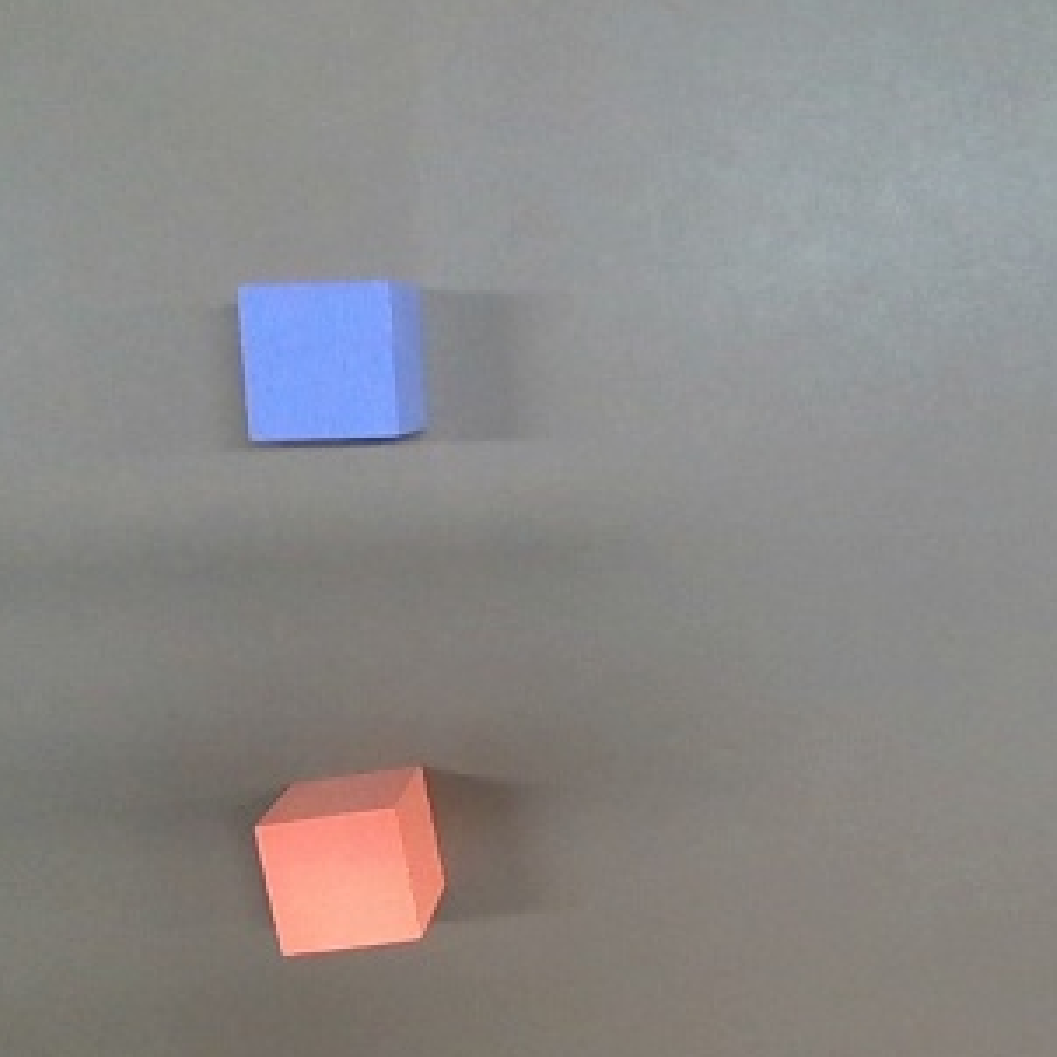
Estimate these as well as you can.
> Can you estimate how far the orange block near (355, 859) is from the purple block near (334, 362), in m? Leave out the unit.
0.206
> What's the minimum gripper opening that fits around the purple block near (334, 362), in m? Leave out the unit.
0.077
